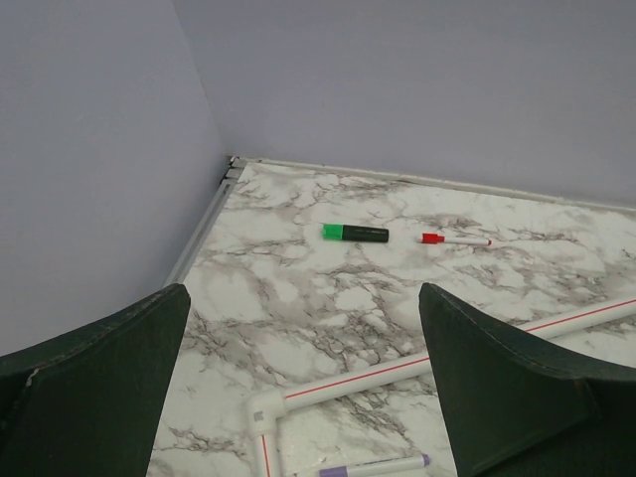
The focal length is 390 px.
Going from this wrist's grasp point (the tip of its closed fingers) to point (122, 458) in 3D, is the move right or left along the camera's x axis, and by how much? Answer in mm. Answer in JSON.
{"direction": "left", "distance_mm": 45}

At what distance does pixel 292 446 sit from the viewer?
1.475ft

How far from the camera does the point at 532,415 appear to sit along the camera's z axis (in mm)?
70

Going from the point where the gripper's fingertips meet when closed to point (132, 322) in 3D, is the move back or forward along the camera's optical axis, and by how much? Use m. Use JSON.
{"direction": "back", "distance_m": 0.043}

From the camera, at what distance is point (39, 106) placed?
38.9cm

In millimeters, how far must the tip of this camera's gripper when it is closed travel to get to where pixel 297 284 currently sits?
435

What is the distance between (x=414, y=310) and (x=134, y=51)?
51.0 cm

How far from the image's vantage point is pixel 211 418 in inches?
18.67

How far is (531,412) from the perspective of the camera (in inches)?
2.78

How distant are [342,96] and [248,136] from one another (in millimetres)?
210

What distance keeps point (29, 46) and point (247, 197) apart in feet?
1.230

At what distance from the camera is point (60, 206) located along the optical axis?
1.412ft

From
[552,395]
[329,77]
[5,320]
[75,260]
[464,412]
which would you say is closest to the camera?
[552,395]

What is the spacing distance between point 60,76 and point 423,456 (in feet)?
1.867

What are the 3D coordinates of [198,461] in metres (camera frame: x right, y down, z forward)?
(-0.143, 0.253, 0.447)

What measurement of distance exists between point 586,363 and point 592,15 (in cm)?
53.4

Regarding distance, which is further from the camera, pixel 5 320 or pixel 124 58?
pixel 124 58

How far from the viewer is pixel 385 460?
434 mm

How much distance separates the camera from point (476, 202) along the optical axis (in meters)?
0.654

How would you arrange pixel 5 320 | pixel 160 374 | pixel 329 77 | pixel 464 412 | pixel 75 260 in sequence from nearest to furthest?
pixel 464 412, pixel 160 374, pixel 5 320, pixel 75 260, pixel 329 77

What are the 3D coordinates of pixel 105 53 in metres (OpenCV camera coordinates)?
(-0.257, -0.227, 0.459)

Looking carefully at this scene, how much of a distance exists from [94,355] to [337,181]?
0.640 m

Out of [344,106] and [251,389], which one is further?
[344,106]

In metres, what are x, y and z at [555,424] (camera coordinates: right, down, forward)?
(0.039, 0.030, 0.063)

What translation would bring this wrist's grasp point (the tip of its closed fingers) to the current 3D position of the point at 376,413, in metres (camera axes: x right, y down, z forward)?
(0.073, 0.186, 0.316)

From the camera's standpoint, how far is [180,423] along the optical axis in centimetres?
47.3

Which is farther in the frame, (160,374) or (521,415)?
(160,374)
